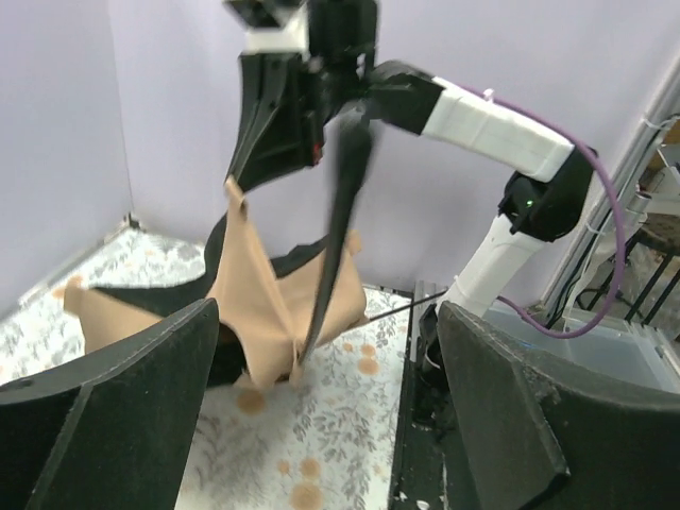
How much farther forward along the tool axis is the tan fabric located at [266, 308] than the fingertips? 10.0 centimeters.
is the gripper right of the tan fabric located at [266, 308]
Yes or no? Yes.
